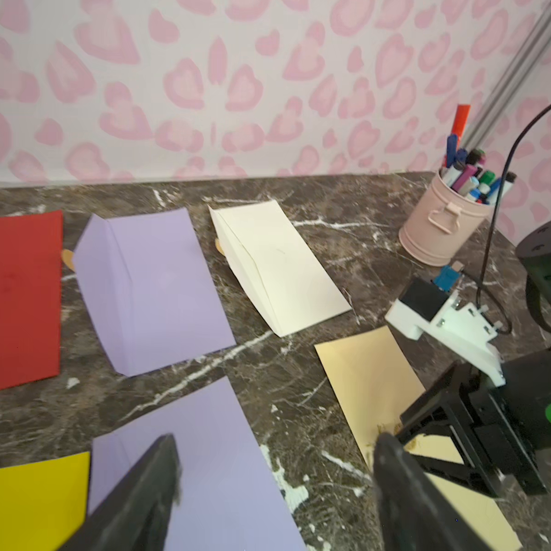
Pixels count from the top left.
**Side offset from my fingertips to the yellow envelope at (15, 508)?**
18.8 cm to the left.

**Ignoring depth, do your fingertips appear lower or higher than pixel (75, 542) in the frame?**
Higher.

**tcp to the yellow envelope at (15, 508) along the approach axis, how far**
6.6 cm.

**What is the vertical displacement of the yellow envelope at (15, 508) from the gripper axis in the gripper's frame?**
15.5 cm down.

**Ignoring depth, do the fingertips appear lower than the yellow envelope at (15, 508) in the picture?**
No.

